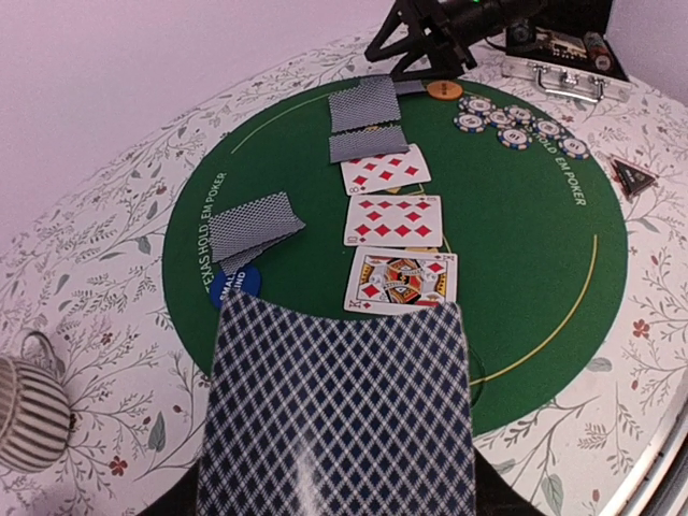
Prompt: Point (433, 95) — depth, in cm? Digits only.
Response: 44.0

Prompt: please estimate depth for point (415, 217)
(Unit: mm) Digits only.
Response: 318

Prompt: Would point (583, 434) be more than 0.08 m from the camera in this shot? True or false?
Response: True

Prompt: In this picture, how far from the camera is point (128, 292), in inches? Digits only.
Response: 12.9

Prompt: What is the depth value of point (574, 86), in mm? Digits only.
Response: 418

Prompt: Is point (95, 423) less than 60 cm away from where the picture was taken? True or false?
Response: True

